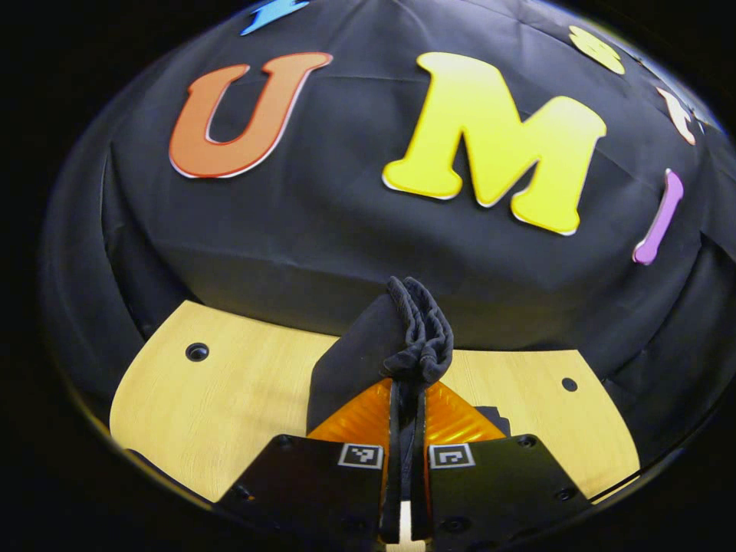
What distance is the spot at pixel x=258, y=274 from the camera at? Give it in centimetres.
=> 43.3 cm
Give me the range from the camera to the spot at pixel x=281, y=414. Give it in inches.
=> 13.9 in
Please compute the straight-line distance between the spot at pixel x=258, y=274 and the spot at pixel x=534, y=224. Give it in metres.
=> 0.497 m
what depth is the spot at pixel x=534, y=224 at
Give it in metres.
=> 0.327 m
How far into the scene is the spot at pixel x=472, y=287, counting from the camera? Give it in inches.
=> 16.1 in
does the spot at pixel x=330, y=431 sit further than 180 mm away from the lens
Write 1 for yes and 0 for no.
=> 0
